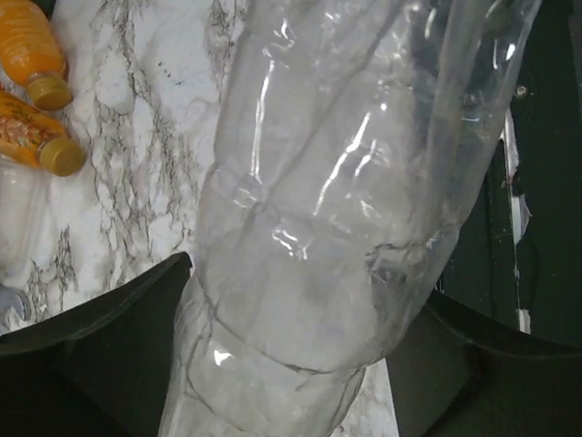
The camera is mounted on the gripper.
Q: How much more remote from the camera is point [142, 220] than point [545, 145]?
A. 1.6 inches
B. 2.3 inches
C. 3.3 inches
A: C
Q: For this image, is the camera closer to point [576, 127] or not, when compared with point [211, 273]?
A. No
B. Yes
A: A
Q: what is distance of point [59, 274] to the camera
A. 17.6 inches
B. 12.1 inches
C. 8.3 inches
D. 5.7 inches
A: A
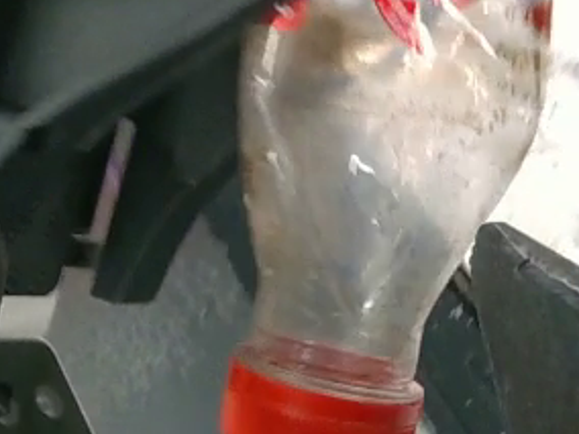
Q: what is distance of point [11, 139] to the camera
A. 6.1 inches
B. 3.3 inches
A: A
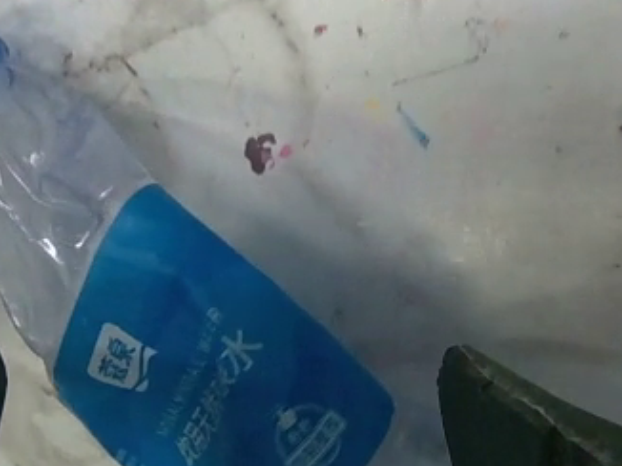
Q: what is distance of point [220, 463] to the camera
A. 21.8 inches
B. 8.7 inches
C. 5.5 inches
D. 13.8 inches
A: C
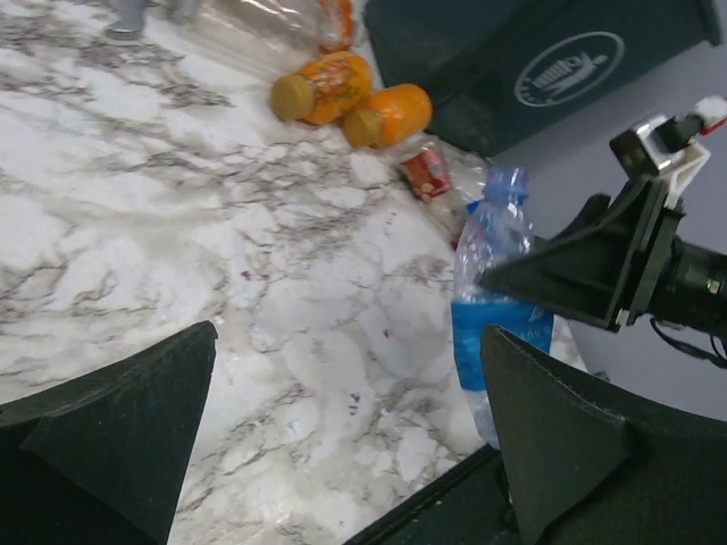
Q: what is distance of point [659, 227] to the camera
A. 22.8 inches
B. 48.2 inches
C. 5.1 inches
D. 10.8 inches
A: D
